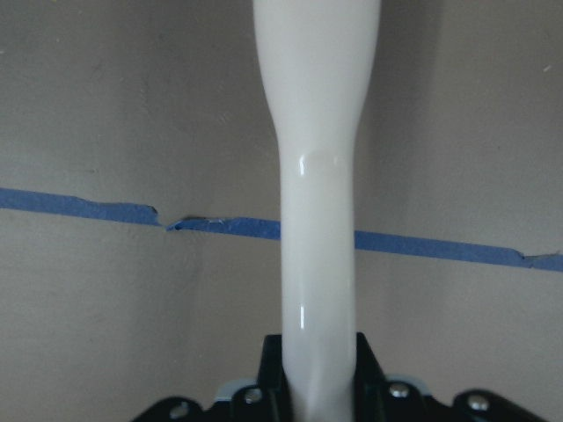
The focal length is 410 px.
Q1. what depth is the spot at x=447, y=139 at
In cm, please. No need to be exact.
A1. The camera sees the spot at x=447, y=139 at a depth of 19 cm.

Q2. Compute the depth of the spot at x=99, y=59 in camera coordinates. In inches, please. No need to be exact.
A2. The distance between the lens and the spot at x=99, y=59 is 7 in.

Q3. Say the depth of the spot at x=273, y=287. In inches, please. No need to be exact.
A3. Seen from the camera, the spot at x=273, y=287 lies at a depth of 8 in.

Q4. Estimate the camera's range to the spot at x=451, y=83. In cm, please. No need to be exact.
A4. The distance from the camera to the spot at x=451, y=83 is 19 cm.

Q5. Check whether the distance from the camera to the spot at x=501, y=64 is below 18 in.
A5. yes

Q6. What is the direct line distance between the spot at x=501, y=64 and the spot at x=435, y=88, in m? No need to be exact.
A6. Taking depth into account, the spot at x=501, y=64 and the spot at x=435, y=88 are 0.03 m apart.

